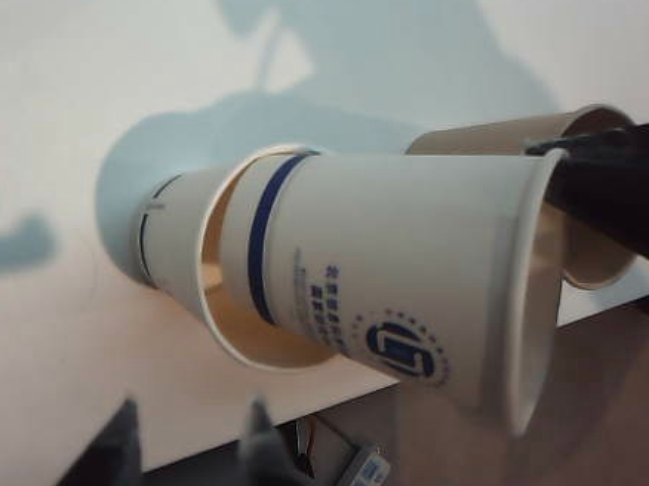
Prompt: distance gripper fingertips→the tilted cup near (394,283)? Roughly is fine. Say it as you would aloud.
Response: seventy-five millimetres

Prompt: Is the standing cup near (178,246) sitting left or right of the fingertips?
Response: left

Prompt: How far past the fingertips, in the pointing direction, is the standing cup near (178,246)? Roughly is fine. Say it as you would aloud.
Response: one hundred sixteen millimetres

